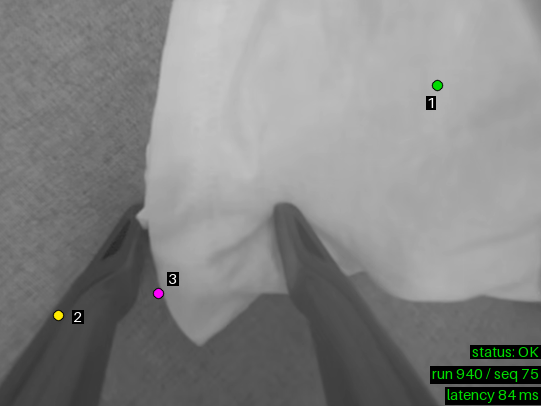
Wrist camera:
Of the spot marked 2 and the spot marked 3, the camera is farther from the spot marked 3.
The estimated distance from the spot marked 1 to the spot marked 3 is 4.7 in.
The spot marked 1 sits 4.8 in from the camera.
